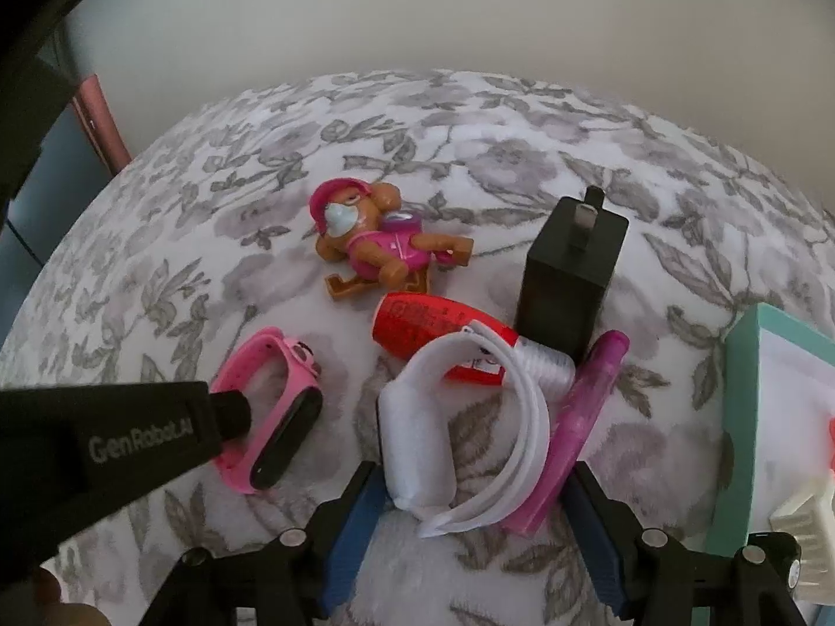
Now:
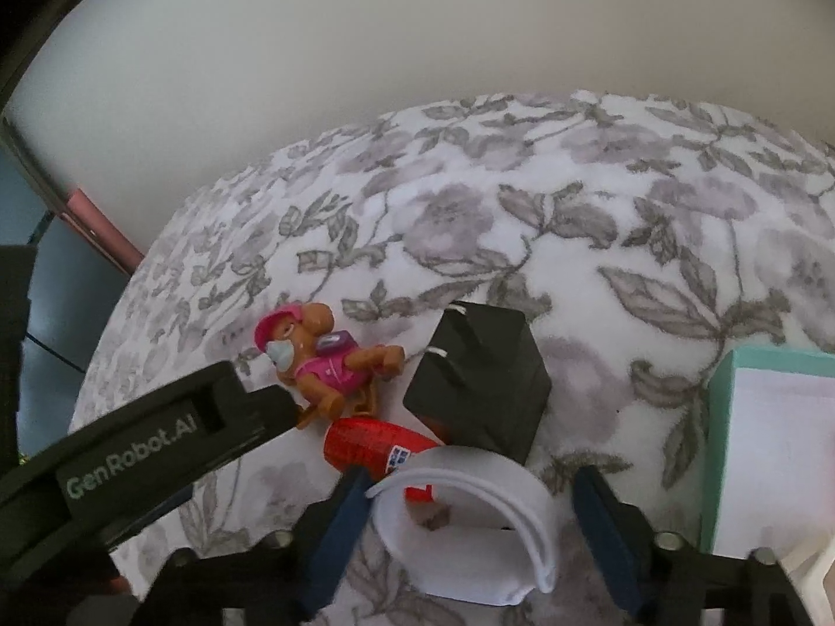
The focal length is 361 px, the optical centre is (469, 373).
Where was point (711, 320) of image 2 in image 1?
[727, 295]
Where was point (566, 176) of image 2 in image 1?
[616, 162]
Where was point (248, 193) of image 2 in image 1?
[282, 104]
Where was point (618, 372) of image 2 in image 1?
[658, 310]
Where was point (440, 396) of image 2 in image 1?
[563, 254]
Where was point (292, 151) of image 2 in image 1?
[336, 79]
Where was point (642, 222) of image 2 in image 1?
[680, 211]
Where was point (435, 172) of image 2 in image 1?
[499, 124]
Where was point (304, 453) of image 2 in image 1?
[333, 327]
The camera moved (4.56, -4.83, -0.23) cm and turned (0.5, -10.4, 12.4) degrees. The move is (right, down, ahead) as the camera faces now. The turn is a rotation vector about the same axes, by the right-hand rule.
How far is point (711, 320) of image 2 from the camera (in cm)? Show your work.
Match in image 1: (727, 295)
Lens distortion: too large to triangulate
Depth: about 12.9 cm
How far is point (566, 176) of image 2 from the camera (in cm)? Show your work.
Match in image 1: (616, 162)
Lens distortion: too large to triangulate
Depth: about 18.9 cm
